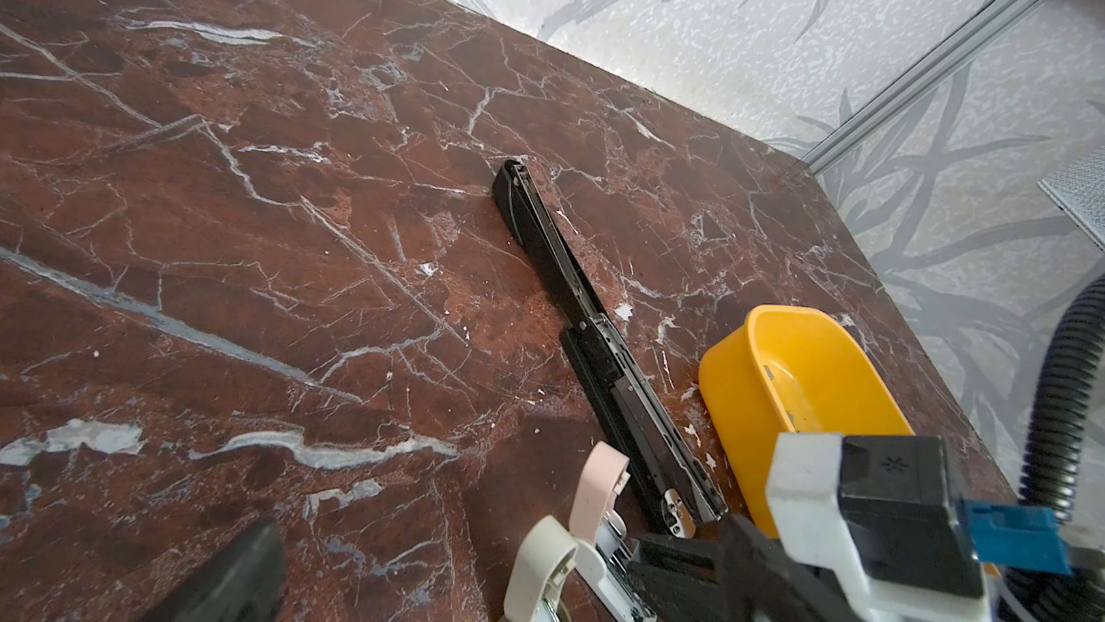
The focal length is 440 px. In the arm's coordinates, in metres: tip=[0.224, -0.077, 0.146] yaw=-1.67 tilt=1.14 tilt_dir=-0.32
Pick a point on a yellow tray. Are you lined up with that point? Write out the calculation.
Yellow tray: pixel (756, 389)
Going straight down, the gripper lands at: (356, 591)
Error right in the picture: about 0.246 m
Error up in the picture: about 0.113 m
Picture right, in the arm's axes = (cos(yaw), sin(yaw)) = (cos(-1.67), sin(-1.67)) = (-0.099, -0.995)
Picture up, in the arm's axes = (-sin(yaw), cos(yaw)) = (0.995, -0.099)
Move = error right * picture right + error up * picture up = 0.246 * (-0.099, -0.995) + 0.113 * (0.995, -0.099) = (0.088, -0.256) m
Goal = tip + move = (0.224, -0.077) + (0.088, -0.256) = (0.312, -0.333) m
Length of the move = sqrt(0.088^2 + (-0.256)^2) = 0.271 m
Lined up (within 0.02 m)? 0.271 >= 0.02, so no
